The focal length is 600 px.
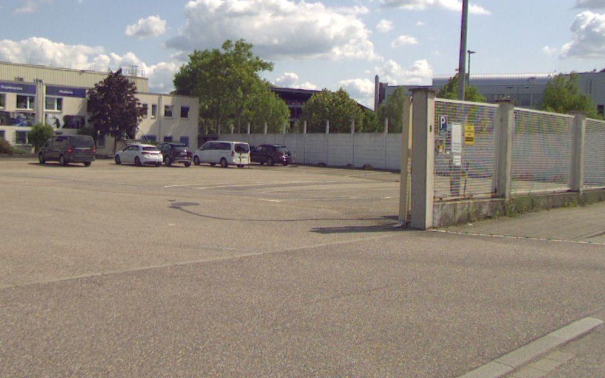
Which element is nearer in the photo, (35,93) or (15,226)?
(15,226)

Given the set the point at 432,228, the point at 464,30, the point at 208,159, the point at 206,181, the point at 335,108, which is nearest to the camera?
the point at 432,228

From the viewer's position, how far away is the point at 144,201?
1451 cm

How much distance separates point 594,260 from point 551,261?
99 cm

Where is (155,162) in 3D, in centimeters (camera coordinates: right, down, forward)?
(-978, -167, 3922)

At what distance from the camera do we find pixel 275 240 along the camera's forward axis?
933cm

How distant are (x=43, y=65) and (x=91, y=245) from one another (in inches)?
2517

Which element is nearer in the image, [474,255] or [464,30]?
[474,255]

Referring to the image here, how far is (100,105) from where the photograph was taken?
51299 mm

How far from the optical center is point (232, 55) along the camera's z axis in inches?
2397

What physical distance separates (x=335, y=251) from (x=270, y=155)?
1568 inches

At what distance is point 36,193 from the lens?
50.3ft

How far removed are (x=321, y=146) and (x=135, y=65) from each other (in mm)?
31387

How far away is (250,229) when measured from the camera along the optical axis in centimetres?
1061

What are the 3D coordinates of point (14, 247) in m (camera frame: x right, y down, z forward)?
(-3.90, 0.78, 7.73)

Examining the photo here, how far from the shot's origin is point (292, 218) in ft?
40.7

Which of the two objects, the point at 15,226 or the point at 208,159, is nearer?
the point at 15,226

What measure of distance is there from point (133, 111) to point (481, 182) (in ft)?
142

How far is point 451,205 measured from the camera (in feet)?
40.1

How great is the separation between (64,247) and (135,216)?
13.0 feet

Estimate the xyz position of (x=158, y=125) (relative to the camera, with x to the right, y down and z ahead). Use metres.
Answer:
(-14.39, -6.05, 58.79)

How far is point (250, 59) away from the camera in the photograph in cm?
6081

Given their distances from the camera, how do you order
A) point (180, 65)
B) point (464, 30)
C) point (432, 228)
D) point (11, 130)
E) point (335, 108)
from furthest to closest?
point (335, 108), point (180, 65), point (11, 130), point (464, 30), point (432, 228)
